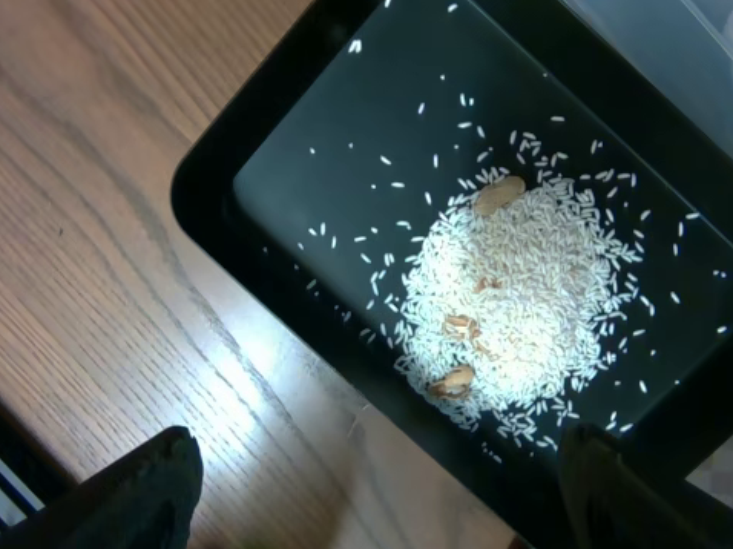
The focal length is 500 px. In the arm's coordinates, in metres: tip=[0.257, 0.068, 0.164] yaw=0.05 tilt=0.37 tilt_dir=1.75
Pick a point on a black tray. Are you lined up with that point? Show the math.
Black tray: at (516, 54)
Going straight down, the gripper lands at: (389, 308)
Error right in the picture ≈ 0.063 m
Error up in the picture ≈ 0.130 m
Picture right, in the arm's axes = (cos(yaw), sin(yaw)) = (cos(0.05), sin(0.05)) = (0.999, 0.050)
Picture up, in the arm's axes = (-sin(yaw), cos(yaw)) = (-0.050, 0.999)
Move = error right × picture right + error up × picture up = 0.063 × (0.999, 0.050) + 0.130 × (-0.050, 0.999) = (0.056, 0.133) m
New position = tip + move = (0.257, 0.068) + (0.056, 0.133) = (0.313, 0.201) m
Length of the move = √(0.056² + 0.133²) = 0.144 m
Lined up (within 0.02 m)? 0.144 ≥ 0.02, so no
